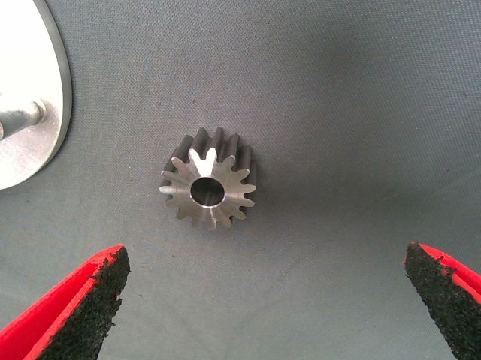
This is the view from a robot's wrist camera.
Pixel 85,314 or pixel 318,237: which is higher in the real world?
pixel 85,314
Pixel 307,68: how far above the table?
0.0 centimeters
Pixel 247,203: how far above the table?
2.4 centimeters
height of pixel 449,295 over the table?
7.8 centimeters
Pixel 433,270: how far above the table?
7.0 centimeters
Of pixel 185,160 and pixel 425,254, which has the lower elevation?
pixel 185,160
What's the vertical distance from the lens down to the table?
13.1 centimeters
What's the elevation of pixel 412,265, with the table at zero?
6.1 centimeters
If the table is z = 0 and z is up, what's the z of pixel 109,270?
7.4 centimeters
